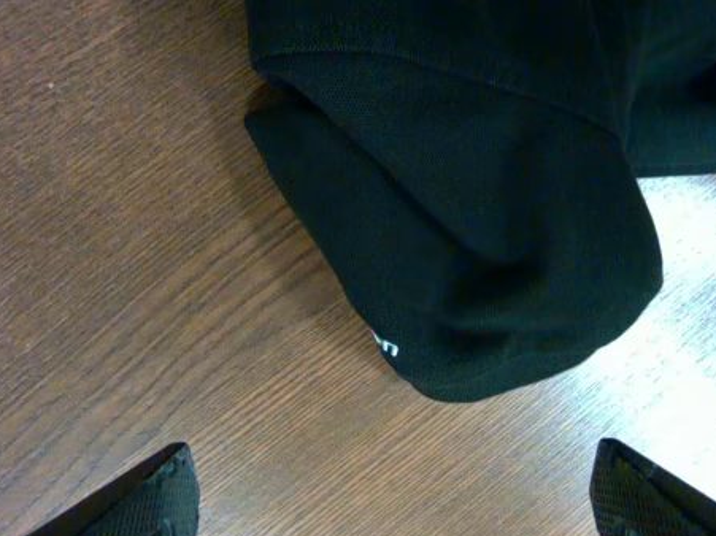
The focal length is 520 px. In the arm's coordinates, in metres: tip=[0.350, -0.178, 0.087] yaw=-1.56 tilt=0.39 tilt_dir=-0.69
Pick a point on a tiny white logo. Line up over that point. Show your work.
Tiny white logo: pixel (391, 349)
Where the gripper would land: (327, 336)
Error right in the picture ≈ 0.019 m
Error up in the picture ≈ 0.000 m
Picture right, in the arm's axes = (cos(yaw), sin(yaw)) = (cos(-1.56), sin(-1.56)) = (0.011, -1.000)
Picture up, in the arm's axes = (-sin(yaw), cos(yaw)) = (1.000, 0.011)
Move = error right × picture right + error up × picture up = 0.019 × (0.011, -1.000) + 0.000 × (1.000, 0.011) = (0.000, -0.019) m
Goal = tip + move = (0.350, -0.178) + (0.000, -0.019) = (0.350, -0.197) m
Length of the move = √(0.000² + (-0.019)²) = 0.019 m
Lined up before the move (within 0.02 m)? 0.019 < 0.02, so yes
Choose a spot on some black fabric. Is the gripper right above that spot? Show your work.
Black fabric: pixel (462, 137)
Where the gripper would land: (327, 336)
Error right in the picture ≈ 0.036 m
Error up in the picture ≈ 0.068 m
Picture right, in the arm's axes = (cos(yaw), sin(yaw)) = (cos(-1.56), sin(-1.56)) = (0.011, -1.000)
Picture up, in the arm's axes = (-sin(yaw), cos(yaw)) = (1.000, 0.011)
Move = error right × picture right + error up × picture up = 0.036 × (0.011, -1.000) + 0.068 × (1.000, 0.011) = (0.068, -0.035) m
Goal = tip + move = (0.350, -0.178) + (0.068, -0.035) = (0.418, -0.213) m
Length of the move = √(0.068² + (-0.035)²) = 0.076 m
Lined up (within 0.02 m)? 0.076 ≥ 0.02, so no
